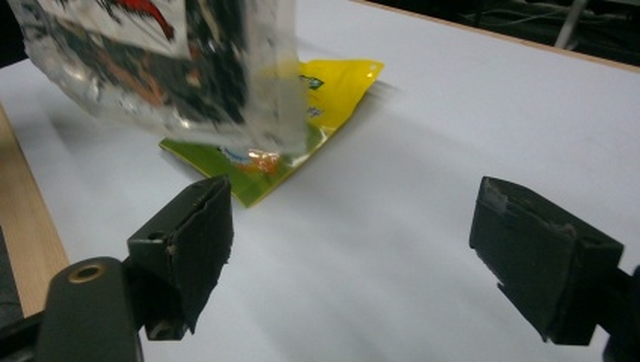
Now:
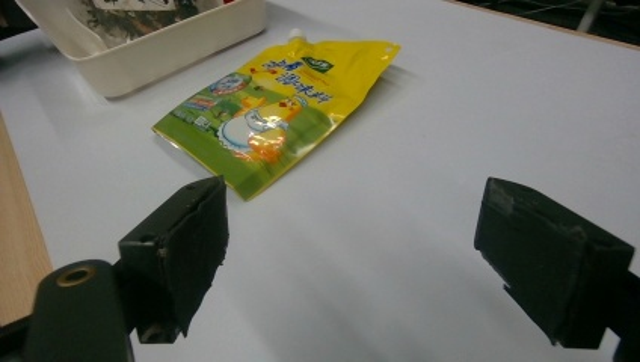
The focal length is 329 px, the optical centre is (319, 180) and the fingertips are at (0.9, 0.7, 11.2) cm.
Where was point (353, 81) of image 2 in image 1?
[342, 96]
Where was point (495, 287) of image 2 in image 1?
[488, 287]
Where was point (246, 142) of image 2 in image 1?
[246, 155]
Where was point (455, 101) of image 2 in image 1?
[435, 113]
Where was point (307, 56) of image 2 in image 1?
[299, 74]
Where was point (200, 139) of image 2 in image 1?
[203, 153]
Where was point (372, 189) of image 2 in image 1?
[361, 194]
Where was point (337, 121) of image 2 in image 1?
[328, 133]
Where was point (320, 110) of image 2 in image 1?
[313, 124]
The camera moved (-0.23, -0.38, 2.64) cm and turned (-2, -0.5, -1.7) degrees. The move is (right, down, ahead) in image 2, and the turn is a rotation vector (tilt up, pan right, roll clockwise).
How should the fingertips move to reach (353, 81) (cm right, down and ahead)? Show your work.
Match in image 1: (342, 96)
Lens distortion: small
Without the rotation = (342, 96) rotated by (2, 0.5, 1.7) degrees = (348, 84)
Shift in x = 348 − 353 = -5 px, too small to triangulate
Depth by eye ≈ 29.5 cm
Right of the camera = (x − centre x) × depth / focal length = (353 − 319) × 29.5 / 329 = 3.0 cm
Down from the camera = (y − centre y) × depth / focal length = (81 − 180) × 29.5 / 329 = -8.9 cm
Offset = (right, down, depth) − fingertips = (3.0, -8.9, 29.5) − (0.9, 0.7, 11.2) = (2.1, -9.6, 18.3) cm
Is that point where the fingertips would close? no
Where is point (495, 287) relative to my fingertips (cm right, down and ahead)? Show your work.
Match in image 1: (488, 287)
Lens distortion: small
Without the rotation = (488, 287) rotated by (2, 0.5, 1.7) degrees = (487, 280)
Shift in x = 487 − 495 = -8 px, too small to triangulate
Depth by eye ≈ 17.8 cm
Right of the camera = (x − centre x) × depth / focal length = (495 − 319) × 17.8 / 329 = 9.5 cm
Down from the camera = (y − centre y) × depth / focal length = (287 − 180) × 17.8 / 329 = 5.8 cm
Offset = (right, down, depth) − fingertips = (9.5, 5.8, 17.8) − (0.9, 0.7, 11.2) = (8.6, 5.1, 6.6) cm
Is that point where the fingertips would close? no
